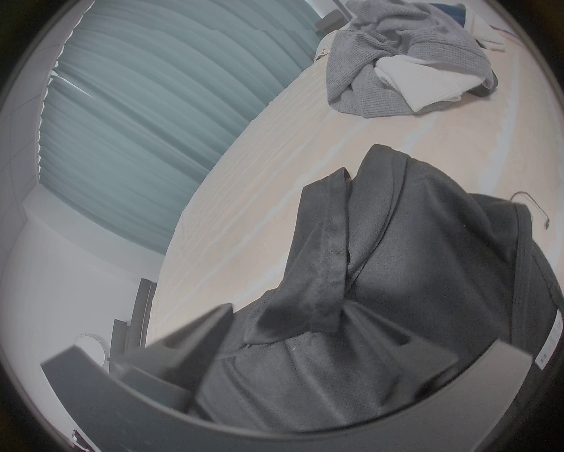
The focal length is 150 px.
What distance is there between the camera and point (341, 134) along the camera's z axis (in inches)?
6.71

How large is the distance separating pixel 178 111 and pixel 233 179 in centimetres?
113.6

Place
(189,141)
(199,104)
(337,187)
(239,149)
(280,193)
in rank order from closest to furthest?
1. (337,187)
2. (280,193)
3. (239,149)
4. (199,104)
5. (189,141)

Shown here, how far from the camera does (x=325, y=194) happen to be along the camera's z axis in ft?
0.475

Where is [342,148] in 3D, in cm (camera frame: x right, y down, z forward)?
(7.1, -9.0, 15.9)

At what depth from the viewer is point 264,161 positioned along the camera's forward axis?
0.307 m

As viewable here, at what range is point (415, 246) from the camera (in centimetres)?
7.4

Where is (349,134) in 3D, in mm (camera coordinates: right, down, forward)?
(84, -112, 160)

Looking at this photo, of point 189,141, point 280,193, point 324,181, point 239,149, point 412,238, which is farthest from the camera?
point 189,141

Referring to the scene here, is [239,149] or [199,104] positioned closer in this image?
[239,149]

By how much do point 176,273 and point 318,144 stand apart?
57.3 centimetres

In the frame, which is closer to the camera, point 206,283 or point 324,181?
point 324,181

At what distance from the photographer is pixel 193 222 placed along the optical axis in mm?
582

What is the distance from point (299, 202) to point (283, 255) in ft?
0.203

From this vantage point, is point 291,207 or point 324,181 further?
point 291,207

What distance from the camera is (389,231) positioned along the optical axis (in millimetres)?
90

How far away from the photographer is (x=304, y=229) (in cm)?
14.7

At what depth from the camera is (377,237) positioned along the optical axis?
0.311ft

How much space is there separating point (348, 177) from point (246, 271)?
157mm

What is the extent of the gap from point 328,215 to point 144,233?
2445 mm

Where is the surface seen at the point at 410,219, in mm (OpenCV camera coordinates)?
(81, -4, 78)

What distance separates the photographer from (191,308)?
9.94 inches

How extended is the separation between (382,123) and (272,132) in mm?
319
